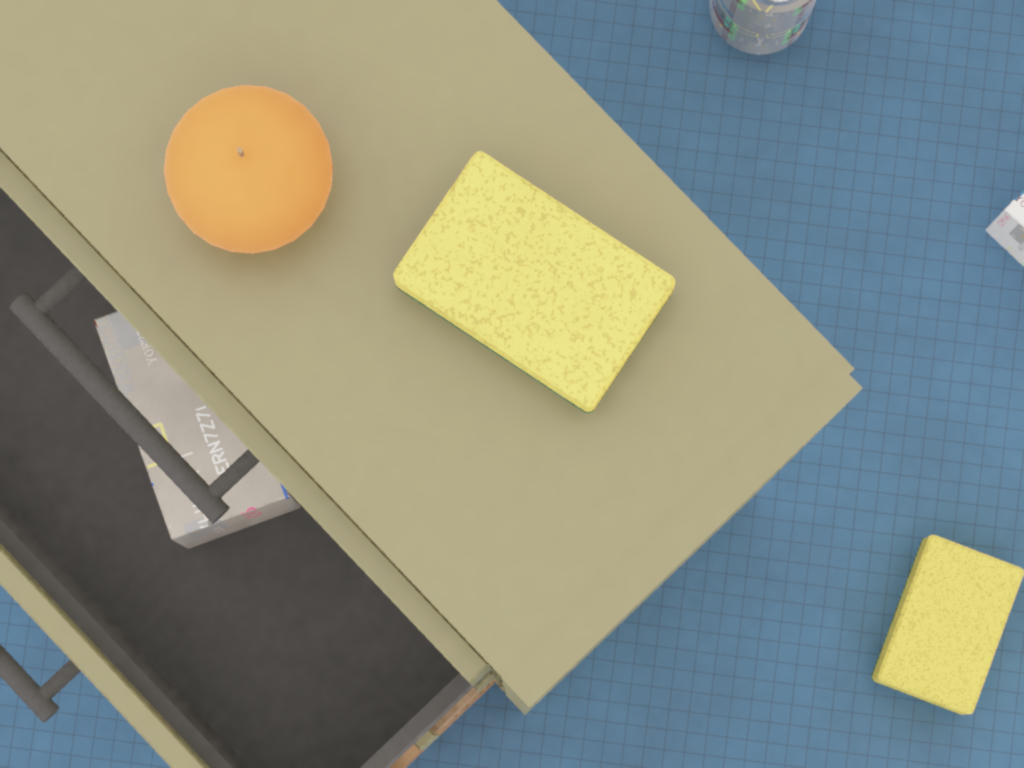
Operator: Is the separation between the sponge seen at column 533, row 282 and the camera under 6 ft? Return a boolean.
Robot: True
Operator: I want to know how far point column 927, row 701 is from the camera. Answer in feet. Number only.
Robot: 6.3
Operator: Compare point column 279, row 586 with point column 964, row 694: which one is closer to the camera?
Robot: point column 279, row 586
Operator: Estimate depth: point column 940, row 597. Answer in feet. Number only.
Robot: 6.2
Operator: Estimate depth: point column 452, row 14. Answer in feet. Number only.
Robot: 4.4
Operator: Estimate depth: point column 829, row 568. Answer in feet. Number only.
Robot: 6.4
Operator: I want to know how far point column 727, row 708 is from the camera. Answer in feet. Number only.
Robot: 6.3
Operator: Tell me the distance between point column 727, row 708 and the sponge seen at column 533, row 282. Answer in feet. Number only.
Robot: 2.3
